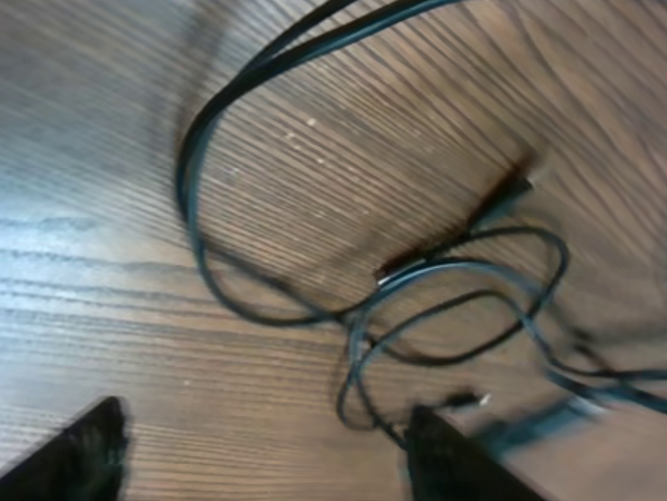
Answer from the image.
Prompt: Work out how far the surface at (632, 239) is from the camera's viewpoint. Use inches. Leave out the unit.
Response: 14.1

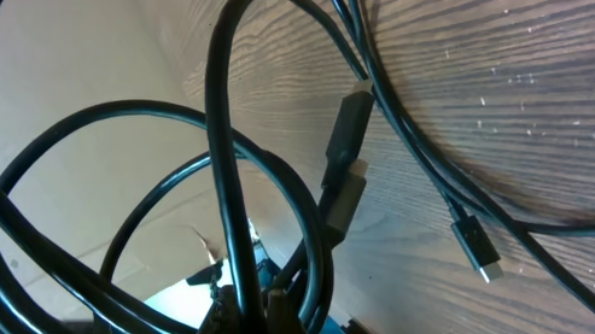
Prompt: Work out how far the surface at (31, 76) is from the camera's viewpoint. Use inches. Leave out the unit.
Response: 27.2

